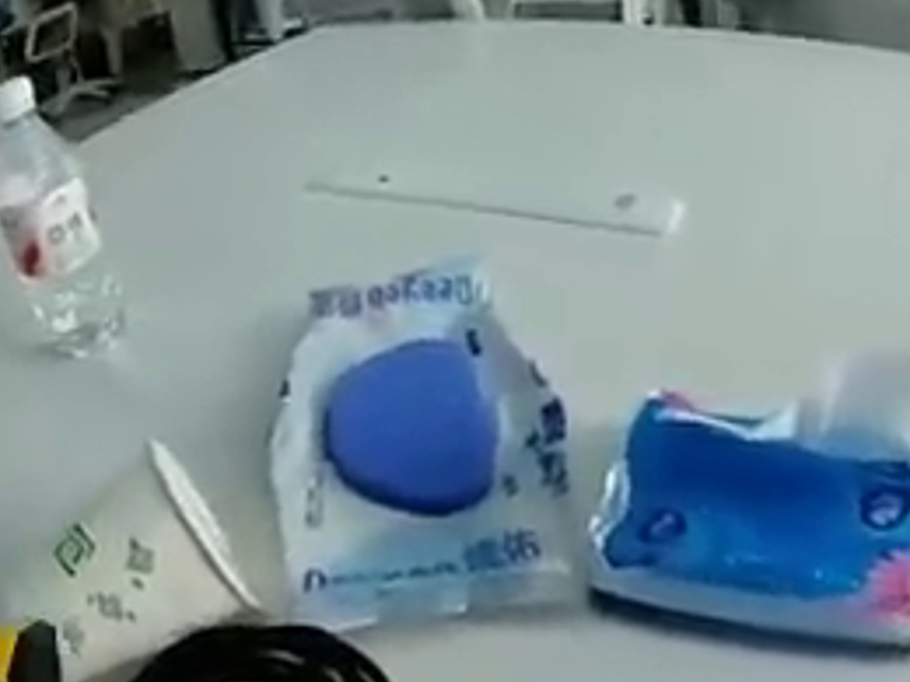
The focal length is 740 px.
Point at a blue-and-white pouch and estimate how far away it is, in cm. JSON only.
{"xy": [414, 438], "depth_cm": 33.7}
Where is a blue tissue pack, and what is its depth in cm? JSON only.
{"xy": [782, 515], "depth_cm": 25.4}
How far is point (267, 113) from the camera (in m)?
0.846
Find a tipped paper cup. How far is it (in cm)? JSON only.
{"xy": [131, 561], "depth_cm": 22.7}
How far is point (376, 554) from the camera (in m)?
0.282
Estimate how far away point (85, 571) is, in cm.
22.3
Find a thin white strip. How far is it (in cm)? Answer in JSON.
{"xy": [495, 204], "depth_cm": 56.1}
